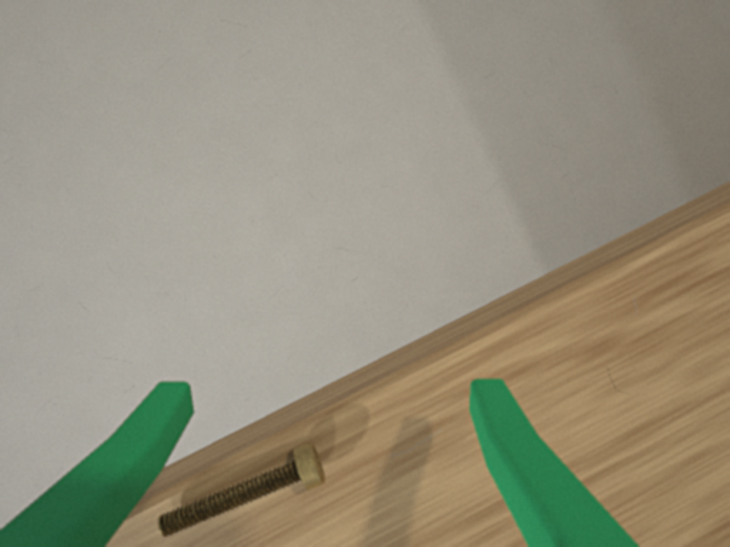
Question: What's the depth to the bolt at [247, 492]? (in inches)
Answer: 5.4 inches

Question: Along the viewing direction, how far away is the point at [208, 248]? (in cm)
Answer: 79.8 centimeters

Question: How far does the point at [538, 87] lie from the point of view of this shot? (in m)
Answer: 0.841 meters

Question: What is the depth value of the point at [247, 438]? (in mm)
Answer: 158 millimeters

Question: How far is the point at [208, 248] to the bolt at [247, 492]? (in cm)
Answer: 69.7 centimeters

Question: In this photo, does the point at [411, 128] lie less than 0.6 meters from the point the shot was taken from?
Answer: no

